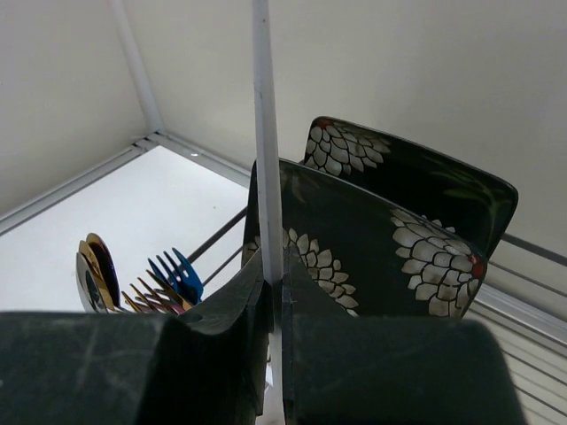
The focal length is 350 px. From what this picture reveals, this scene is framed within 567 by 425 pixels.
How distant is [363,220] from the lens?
10.50 inches

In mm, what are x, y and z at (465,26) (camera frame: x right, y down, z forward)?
(162, -171, 319)

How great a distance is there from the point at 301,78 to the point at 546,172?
0.305 meters

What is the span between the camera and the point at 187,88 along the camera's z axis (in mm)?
641

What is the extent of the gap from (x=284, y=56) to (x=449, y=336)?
0.484 meters

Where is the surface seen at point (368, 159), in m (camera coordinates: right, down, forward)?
(0.074, -0.048, 0.335)

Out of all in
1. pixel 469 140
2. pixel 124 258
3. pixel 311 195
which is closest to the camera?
pixel 311 195

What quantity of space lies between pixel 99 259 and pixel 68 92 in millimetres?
541

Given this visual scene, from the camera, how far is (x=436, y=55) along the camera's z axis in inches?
13.71

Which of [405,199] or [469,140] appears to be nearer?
[405,199]

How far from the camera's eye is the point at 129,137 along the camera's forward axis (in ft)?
2.468

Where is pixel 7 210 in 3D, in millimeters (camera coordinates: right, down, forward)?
(-497, 1, 601)

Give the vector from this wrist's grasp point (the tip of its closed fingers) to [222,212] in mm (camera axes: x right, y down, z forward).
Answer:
(-106, -14, 421)

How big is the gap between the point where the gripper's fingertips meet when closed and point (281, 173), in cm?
14.7

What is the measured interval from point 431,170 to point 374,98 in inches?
6.24

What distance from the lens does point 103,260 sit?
218 mm

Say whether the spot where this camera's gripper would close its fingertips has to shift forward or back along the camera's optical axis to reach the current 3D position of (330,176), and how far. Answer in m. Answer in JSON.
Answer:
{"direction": "forward", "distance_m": 0.110}

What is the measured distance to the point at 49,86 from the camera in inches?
23.06

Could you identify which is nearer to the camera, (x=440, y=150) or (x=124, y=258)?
(x=440, y=150)

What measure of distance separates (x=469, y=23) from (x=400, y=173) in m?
0.152

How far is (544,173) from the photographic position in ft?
1.146

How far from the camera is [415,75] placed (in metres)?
0.373

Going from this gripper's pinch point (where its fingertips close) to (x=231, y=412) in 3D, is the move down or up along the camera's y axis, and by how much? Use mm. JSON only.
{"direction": "down", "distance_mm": 18}

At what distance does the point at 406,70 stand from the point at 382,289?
0.241m

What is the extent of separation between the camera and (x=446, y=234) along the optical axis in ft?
0.755

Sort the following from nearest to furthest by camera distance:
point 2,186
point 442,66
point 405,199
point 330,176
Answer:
point 330,176, point 405,199, point 442,66, point 2,186

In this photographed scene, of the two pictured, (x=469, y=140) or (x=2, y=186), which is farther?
(x=2, y=186)
